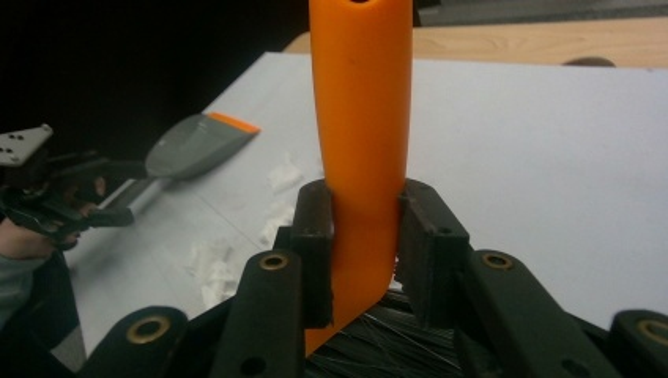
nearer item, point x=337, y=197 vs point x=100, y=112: point x=337, y=197
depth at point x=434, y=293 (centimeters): 7.8
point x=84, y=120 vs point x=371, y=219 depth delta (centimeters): 69.9
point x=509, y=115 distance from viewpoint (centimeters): 30.3
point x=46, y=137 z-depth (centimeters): 35.2
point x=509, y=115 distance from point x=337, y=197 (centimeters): 26.9
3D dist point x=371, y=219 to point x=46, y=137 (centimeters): 40.6
